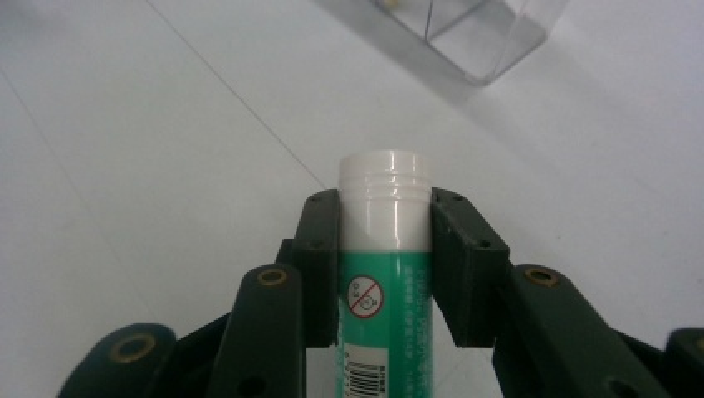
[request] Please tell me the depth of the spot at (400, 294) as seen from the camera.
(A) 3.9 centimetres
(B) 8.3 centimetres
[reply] (B) 8.3 centimetres
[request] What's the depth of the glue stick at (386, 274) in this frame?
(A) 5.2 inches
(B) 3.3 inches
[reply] (B) 3.3 inches
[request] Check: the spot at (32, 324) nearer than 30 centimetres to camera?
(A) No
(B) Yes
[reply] (B) Yes
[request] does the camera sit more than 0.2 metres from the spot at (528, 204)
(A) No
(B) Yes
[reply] (A) No
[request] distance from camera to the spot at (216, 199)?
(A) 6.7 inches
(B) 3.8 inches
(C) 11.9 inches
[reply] (A) 6.7 inches
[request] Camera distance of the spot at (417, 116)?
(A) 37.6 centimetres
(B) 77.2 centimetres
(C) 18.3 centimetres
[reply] (C) 18.3 centimetres
